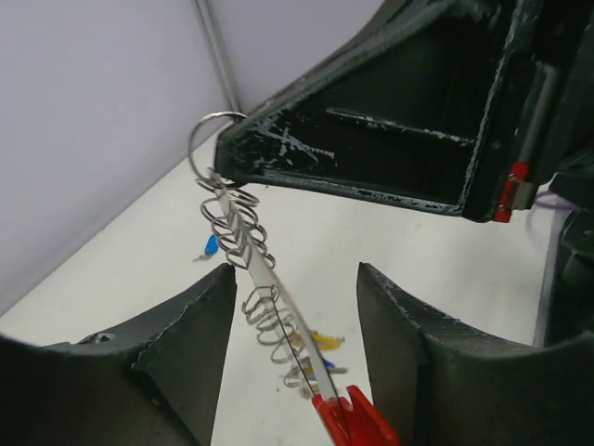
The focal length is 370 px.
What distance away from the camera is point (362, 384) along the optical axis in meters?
0.398

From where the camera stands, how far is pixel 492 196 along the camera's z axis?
11.6 cm

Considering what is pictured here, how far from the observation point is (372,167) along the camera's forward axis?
0.397 feet

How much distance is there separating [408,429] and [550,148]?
0.315ft

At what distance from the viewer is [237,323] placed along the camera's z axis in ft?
1.587

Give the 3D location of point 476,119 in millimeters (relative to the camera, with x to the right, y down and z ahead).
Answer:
(57, -34, 115)

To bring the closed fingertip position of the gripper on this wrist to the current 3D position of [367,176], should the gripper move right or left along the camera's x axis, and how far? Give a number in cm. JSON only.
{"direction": "right", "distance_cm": 2.3}

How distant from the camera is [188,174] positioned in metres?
0.769

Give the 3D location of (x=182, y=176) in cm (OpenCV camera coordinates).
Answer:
(-24.4, -10.7, 77.1)

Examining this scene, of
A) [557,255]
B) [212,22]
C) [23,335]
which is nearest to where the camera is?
[557,255]

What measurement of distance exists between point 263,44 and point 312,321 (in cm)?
60.2

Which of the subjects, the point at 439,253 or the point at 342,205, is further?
the point at 342,205

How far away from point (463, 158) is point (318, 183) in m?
0.048

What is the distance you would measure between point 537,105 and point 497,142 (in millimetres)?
16

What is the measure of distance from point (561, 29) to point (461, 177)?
0.168ft

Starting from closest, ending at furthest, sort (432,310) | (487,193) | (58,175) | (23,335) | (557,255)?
1. (432,310)
2. (487,193)
3. (557,255)
4. (23,335)
5. (58,175)

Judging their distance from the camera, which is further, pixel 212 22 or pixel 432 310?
pixel 212 22

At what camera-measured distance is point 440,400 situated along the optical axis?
63mm

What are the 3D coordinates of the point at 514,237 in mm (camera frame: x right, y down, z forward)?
(299, 15, 497)

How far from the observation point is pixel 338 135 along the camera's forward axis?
0.115 meters

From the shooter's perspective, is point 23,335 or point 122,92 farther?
point 122,92

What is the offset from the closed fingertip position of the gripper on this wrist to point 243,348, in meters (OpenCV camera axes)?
(-0.068, 0.135, 0.307)

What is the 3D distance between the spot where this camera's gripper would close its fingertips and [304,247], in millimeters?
409

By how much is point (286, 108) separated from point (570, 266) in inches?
16.88

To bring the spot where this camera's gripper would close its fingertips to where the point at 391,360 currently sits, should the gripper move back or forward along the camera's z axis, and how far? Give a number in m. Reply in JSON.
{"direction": "back", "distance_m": 0.053}

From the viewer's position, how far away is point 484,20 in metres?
0.110

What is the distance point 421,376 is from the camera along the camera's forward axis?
0.072 metres
